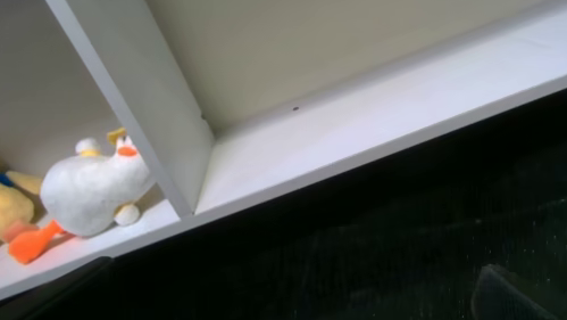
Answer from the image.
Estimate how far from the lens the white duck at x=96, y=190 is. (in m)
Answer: around 0.347 m
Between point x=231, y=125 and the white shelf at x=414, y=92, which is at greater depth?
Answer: point x=231, y=125
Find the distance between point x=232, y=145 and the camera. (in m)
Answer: around 0.430 m
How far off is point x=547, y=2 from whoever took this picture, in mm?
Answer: around 432 mm
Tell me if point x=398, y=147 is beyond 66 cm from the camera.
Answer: no
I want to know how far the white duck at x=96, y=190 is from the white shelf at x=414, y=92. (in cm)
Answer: around 31.7 cm
